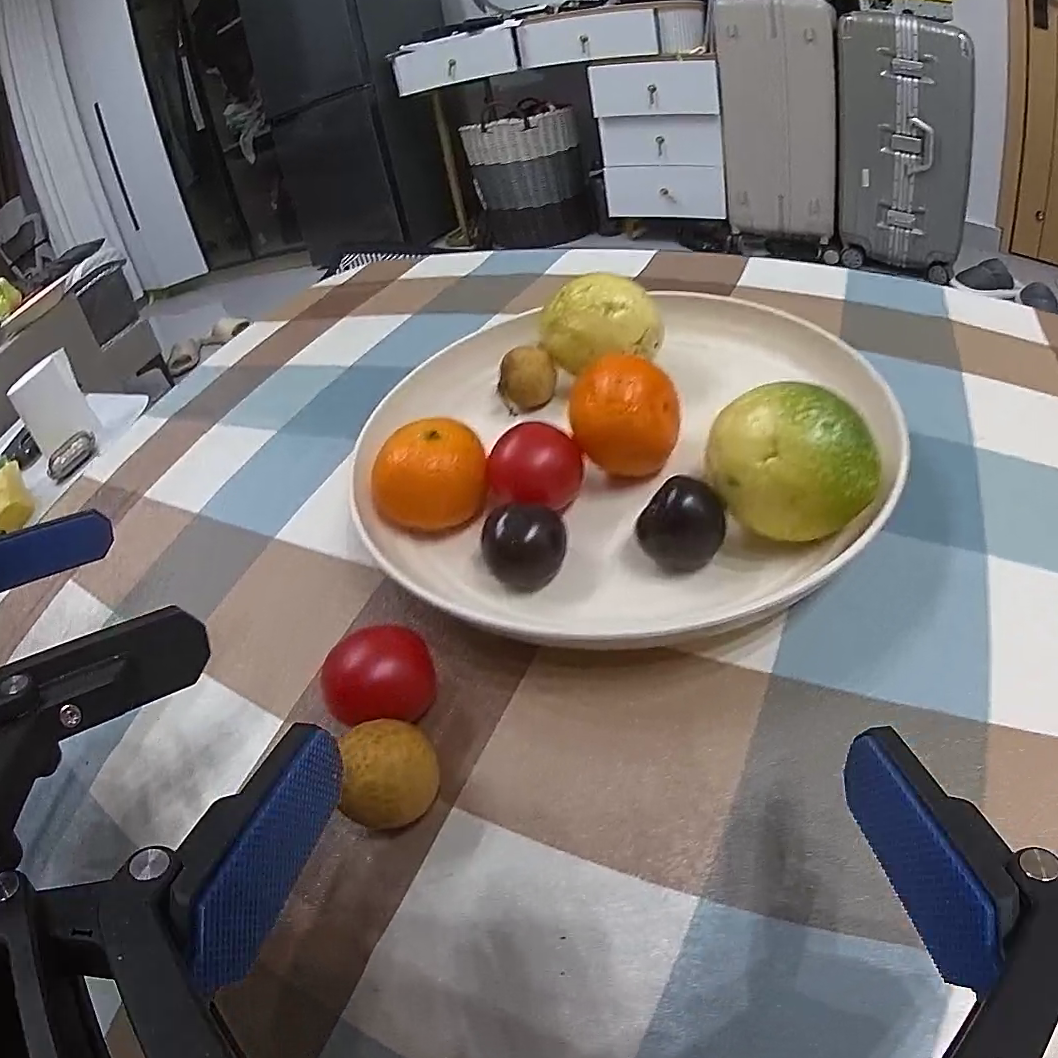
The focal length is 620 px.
Turn the photo upside down with a half-turn. Is the round orange at pixel (623, 398) then to the right or left of the red tomato at pixel (378, 674)?
Answer:
left
To get the plate at pixel (723, 349) out of the picture by the longest sideways route, do I slide it left or right?
Answer:
left
If the wrist camera rolled 180 degrees about its lens axis, on which side of the yellow-green round fruit at pixel (790, 457) would the round orange at pixel (623, 398) appear, left or right?
Answer:
right
Someone faces the lens and wants the red tomato at pixel (378, 674). Starting from the yellow-green round fruit at pixel (790, 457), which way should they reach, their left or right?
Answer:
right
